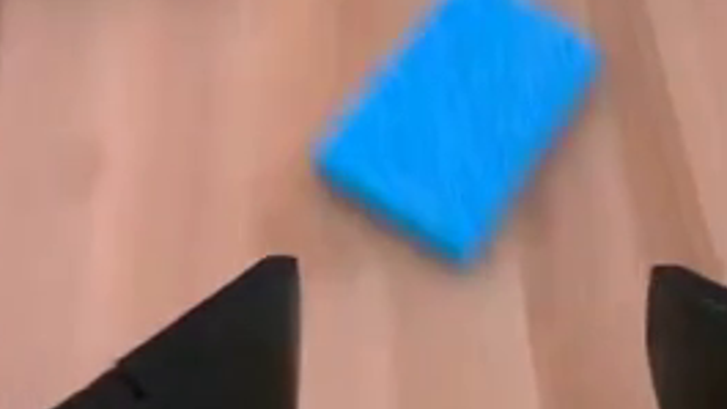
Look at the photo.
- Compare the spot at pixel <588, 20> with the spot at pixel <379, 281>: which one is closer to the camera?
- The spot at pixel <379, 281>.
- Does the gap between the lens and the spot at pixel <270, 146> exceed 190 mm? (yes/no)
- Yes.
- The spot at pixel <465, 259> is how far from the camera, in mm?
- 287 mm.
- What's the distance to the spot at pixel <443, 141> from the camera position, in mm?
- 297 mm.
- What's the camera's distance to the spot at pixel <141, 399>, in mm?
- 71 mm.
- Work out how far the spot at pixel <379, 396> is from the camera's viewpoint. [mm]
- 279 mm.
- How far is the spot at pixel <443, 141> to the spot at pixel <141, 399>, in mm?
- 233 mm.
